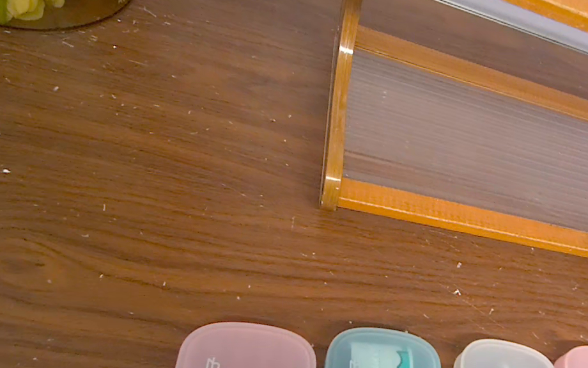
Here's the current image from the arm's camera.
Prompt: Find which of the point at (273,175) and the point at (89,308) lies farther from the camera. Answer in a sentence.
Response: Between the point at (273,175) and the point at (89,308), the greater distance from the camera belongs to the point at (273,175).

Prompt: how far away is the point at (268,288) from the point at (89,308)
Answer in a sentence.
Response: The estimated distance from the point at (268,288) to the point at (89,308) is 9.8 centimeters.

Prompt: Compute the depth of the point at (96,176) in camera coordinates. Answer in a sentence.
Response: From the lens, the point at (96,176) is about 33.5 centimeters away.

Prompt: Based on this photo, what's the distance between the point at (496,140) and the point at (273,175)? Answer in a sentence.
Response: The estimated distance from the point at (273,175) to the point at (496,140) is 21.3 centimeters.

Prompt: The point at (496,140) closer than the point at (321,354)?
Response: No

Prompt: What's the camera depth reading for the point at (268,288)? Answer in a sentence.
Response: The point at (268,288) appears at a camera distance of 29.3 centimeters.

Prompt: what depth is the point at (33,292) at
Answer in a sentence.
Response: In camera coordinates, the point at (33,292) has a depth of 28.2 centimeters.

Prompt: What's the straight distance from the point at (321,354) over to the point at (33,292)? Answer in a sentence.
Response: The distance of the point at (321,354) from the point at (33,292) is about 16.1 centimeters.

